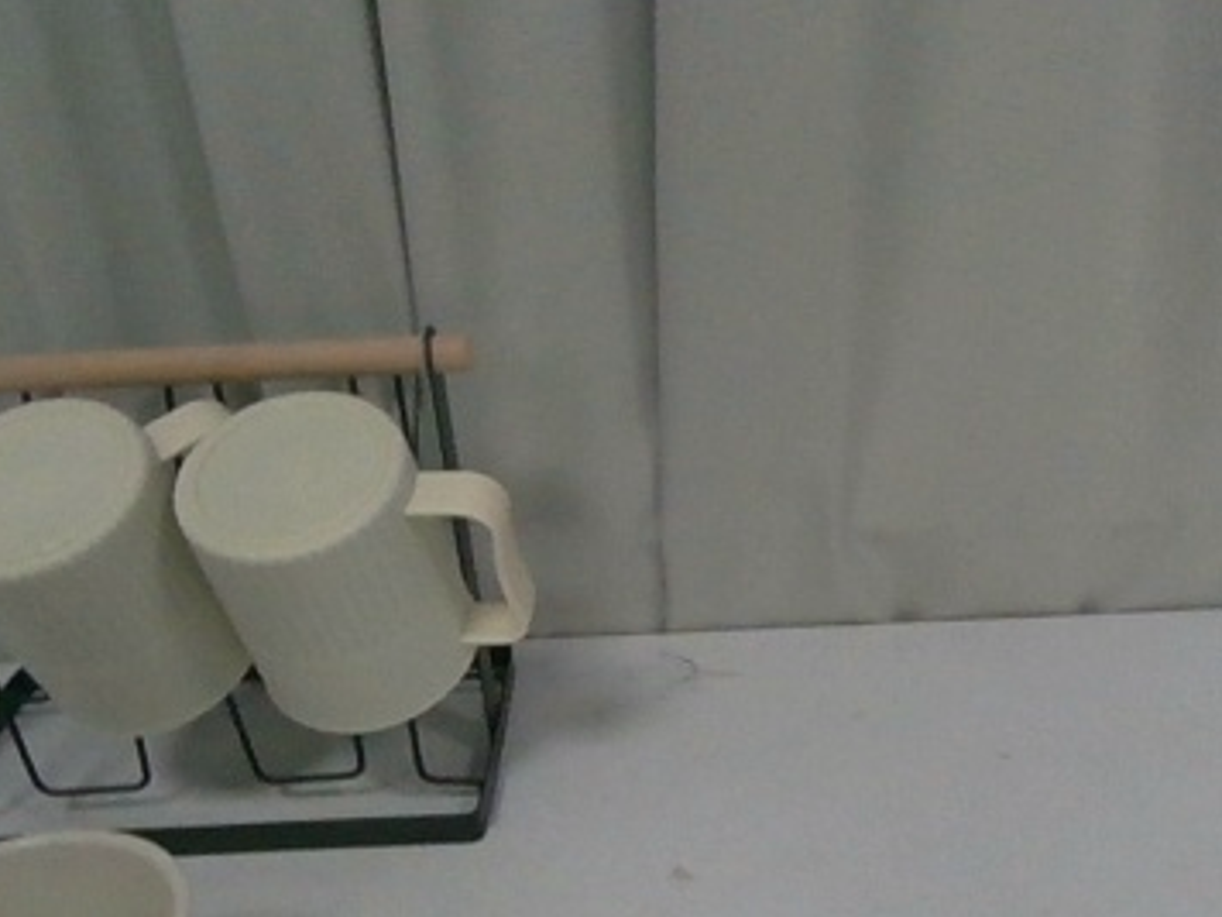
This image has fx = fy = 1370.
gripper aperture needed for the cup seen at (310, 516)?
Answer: 9.3 centimeters
